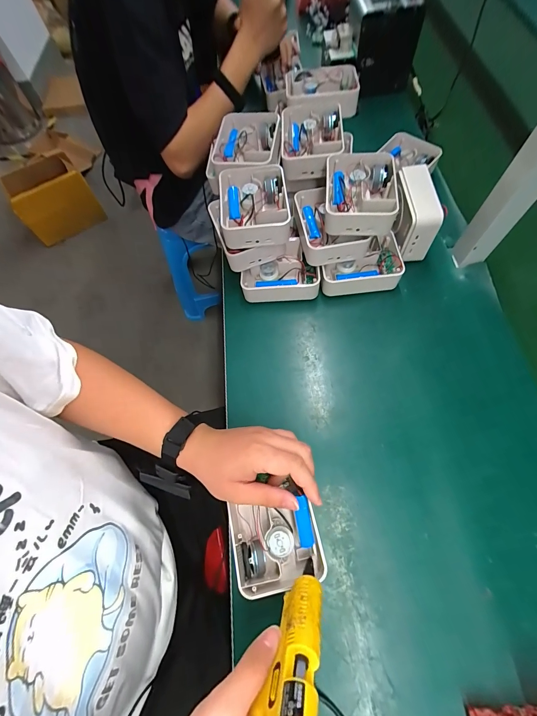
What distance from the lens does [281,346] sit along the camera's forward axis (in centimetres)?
49.6

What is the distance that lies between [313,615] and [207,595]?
0.31 meters

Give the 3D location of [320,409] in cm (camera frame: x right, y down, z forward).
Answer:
(7.6, 7.5, 44.7)

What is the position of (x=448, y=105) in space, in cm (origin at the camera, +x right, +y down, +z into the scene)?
(42.1, -59.1, 71.5)

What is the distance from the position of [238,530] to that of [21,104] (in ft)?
7.37

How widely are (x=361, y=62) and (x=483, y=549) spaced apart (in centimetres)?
94.4

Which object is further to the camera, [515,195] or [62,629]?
[515,195]

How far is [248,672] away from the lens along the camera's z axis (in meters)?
0.25

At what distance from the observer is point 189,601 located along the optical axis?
0.49m

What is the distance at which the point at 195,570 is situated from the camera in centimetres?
51.8

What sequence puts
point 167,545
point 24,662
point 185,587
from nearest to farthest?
1. point 24,662
2. point 167,545
3. point 185,587

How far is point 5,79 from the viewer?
1.42 m

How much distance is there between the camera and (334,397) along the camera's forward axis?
1.491 ft

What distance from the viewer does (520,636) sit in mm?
331

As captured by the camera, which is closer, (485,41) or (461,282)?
(461,282)

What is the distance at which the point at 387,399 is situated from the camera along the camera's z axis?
1.500ft

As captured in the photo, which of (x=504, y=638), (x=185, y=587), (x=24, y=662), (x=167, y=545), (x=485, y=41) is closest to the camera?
(x=24, y=662)

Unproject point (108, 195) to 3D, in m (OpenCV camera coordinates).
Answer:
(-0.908, -0.923, 1.730)

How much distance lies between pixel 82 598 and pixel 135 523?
10.2cm

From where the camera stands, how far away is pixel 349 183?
459 mm

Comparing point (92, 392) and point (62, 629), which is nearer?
point (62, 629)

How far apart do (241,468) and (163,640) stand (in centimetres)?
29.1

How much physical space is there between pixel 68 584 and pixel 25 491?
98 millimetres
